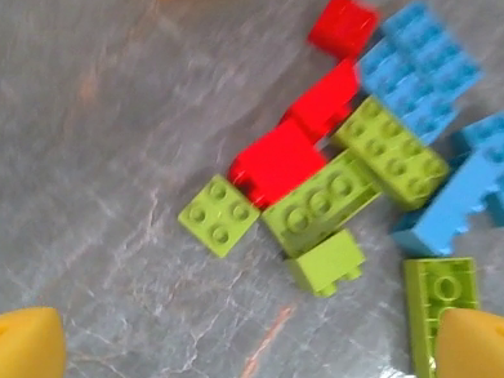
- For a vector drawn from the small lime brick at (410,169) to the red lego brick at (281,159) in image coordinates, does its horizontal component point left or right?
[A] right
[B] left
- B
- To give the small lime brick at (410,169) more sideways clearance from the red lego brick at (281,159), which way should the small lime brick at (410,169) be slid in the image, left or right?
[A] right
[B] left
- A
